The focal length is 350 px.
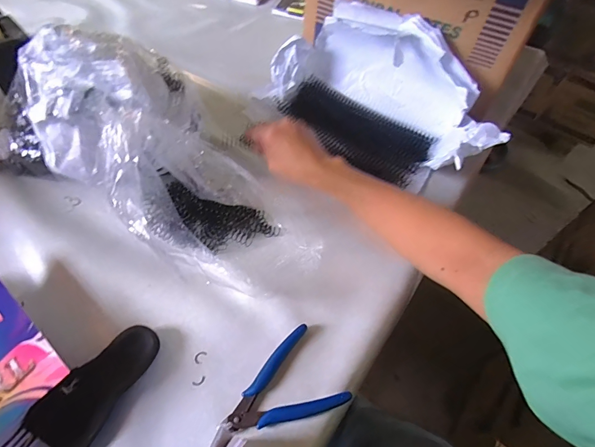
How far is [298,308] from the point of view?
39.3 centimetres

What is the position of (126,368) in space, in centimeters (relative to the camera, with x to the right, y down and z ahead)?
(-16.6, 14.1, 33.4)

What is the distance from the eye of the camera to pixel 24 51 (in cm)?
38.7

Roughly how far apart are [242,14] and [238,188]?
562mm

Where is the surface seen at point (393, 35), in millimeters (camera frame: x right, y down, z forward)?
(133, -261, 497)

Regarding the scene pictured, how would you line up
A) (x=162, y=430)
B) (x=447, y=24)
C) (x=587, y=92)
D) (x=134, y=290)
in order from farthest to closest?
(x=587, y=92)
(x=447, y=24)
(x=134, y=290)
(x=162, y=430)

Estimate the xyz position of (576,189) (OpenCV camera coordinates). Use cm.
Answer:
(128.8, -15.7, 164.7)

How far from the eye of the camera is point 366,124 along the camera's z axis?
0.567m

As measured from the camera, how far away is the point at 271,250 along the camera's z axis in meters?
0.437

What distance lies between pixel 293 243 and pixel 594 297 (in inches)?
11.42

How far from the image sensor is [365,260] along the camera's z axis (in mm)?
423

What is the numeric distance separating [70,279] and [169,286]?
0.111 m

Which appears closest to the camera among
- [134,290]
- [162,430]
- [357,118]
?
[162,430]

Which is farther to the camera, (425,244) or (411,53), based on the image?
(411,53)

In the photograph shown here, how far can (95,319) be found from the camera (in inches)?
14.21

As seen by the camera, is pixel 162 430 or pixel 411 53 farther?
pixel 411 53

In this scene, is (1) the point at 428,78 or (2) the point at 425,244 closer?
(2) the point at 425,244

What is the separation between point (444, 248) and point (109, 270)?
0.365m

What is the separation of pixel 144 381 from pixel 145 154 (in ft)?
0.801

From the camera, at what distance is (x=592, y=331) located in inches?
8.75

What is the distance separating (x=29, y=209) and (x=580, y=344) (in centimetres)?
58.2

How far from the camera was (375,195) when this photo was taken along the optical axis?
0.377 metres

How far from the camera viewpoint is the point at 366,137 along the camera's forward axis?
55.9 cm
